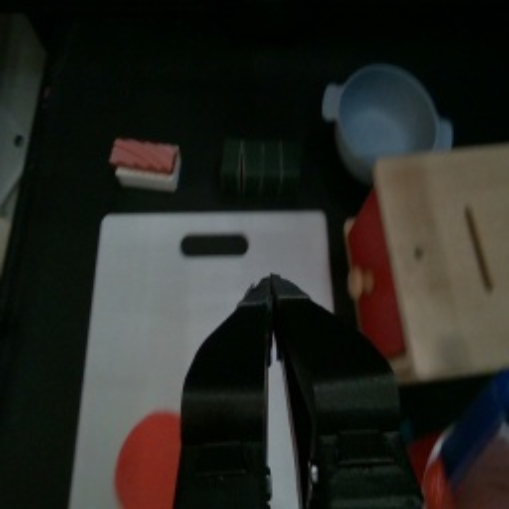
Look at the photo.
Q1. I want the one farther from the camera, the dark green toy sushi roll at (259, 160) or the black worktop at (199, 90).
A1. the black worktop

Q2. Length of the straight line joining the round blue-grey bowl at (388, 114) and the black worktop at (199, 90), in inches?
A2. 10.0 in

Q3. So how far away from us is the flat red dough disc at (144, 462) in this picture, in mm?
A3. 298 mm

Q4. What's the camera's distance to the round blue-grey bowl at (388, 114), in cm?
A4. 40.8 cm

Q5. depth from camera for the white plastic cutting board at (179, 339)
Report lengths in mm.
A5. 336 mm

